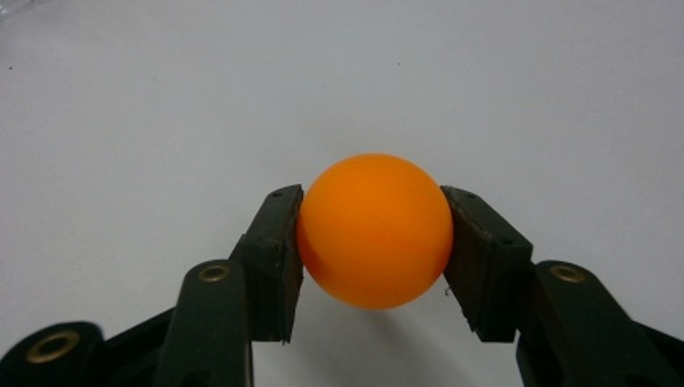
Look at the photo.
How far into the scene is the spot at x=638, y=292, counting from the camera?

14.3 cm

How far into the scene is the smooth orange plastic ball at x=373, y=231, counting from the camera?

6.7 cm

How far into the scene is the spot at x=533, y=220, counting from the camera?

15.6 cm

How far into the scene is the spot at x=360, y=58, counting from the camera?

19.7 cm

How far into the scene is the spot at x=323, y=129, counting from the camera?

17.6 cm

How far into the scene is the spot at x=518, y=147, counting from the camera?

17.3 cm

